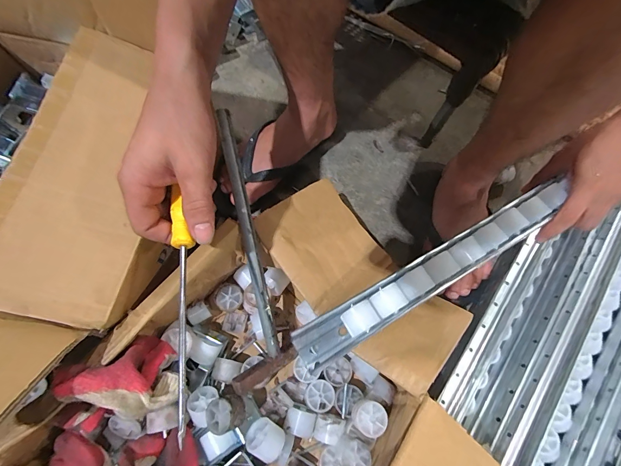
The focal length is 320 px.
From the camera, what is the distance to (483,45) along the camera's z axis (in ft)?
1.336

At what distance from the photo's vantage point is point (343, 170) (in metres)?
0.537

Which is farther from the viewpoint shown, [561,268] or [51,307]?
[561,268]

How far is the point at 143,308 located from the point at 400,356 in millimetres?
265

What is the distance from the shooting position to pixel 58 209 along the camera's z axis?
31.9 centimetres

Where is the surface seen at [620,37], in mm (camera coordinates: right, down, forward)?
(190, -120, 194)

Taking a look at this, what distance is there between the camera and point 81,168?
13.17 inches

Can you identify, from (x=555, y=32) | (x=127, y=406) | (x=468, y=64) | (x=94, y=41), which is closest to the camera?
(x=555, y=32)

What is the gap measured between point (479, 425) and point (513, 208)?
25.4 centimetres

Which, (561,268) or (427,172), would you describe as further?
(427,172)

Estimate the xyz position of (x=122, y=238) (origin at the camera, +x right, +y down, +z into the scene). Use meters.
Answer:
(-0.190, 0.005, 0.321)

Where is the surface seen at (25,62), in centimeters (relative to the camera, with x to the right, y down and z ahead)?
(-38.9, -23.3, 43.3)

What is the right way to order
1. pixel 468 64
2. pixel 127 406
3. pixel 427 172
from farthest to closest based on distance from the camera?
pixel 427 172
pixel 468 64
pixel 127 406

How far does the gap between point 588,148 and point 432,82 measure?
345mm

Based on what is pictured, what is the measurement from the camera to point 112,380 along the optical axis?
0.280 meters

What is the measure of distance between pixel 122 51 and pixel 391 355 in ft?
1.476

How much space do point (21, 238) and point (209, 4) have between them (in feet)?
0.906

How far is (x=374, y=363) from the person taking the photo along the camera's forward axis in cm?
32.6

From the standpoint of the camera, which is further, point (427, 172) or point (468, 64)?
point (427, 172)

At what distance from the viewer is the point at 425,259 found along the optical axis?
34.8cm

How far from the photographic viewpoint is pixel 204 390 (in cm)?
37.3

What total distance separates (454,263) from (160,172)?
30.0 cm

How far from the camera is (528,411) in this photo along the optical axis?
356 mm
